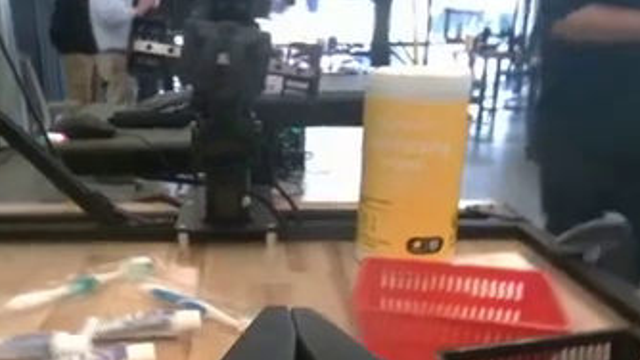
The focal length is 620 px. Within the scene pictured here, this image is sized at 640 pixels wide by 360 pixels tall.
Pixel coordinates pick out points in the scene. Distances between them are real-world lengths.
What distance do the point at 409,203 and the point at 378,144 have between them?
0.069 metres

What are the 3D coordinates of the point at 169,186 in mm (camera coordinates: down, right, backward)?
(11, -253, -1025)

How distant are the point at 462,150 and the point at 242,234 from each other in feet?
0.897

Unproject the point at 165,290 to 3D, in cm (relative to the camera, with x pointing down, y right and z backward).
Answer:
(11.0, -15.5, -60.5)

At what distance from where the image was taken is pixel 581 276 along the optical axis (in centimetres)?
66.6

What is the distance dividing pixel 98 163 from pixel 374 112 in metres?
0.598

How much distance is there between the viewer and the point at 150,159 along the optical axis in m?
1.068

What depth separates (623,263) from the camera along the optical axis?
72.3 cm

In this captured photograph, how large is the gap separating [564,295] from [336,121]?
577mm

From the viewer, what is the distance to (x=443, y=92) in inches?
25.13

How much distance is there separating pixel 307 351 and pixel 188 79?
1.678 feet

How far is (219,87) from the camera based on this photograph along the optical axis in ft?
1.870

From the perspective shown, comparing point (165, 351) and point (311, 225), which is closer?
point (165, 351)

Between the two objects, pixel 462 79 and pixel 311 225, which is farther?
pixel 311 225

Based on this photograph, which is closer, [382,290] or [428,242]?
[382,290]

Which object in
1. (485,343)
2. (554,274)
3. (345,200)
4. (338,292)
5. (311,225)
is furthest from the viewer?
(345,200)

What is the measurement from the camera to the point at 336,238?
0.781 meters

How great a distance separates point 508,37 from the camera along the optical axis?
4.388 m

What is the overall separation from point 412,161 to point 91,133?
2.266ft

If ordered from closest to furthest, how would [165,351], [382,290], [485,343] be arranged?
[485,343]
[165,351]
[382,290]

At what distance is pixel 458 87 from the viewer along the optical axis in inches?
25.39

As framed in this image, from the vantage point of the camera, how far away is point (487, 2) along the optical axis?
435.7 cm

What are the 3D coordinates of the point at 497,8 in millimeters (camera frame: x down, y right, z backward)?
(-1120, 1146, -4368)
